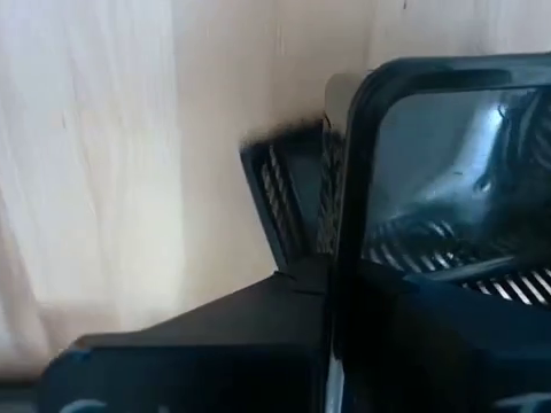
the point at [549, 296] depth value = 17.6 centimeters.
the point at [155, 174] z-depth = 19.1 centimeters.
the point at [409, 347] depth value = 5.5 centimeters.
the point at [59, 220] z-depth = 19.8 centimeters.
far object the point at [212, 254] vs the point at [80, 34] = The point at [212, 254].
